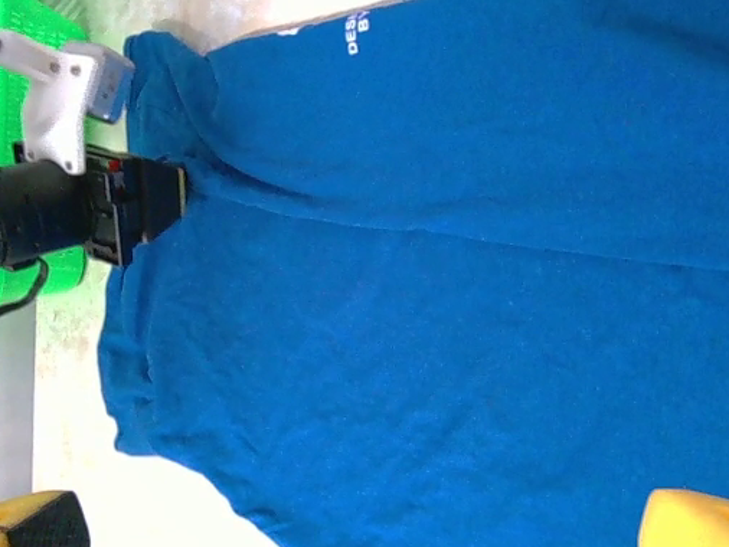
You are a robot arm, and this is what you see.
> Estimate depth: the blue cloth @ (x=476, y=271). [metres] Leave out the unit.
0.278
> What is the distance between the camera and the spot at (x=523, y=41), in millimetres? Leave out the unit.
266
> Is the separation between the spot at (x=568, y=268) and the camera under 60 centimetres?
yes
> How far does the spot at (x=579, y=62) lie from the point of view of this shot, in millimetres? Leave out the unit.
247
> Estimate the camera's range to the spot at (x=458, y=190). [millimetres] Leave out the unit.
286
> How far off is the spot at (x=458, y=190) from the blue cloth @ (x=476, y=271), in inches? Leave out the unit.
1.6
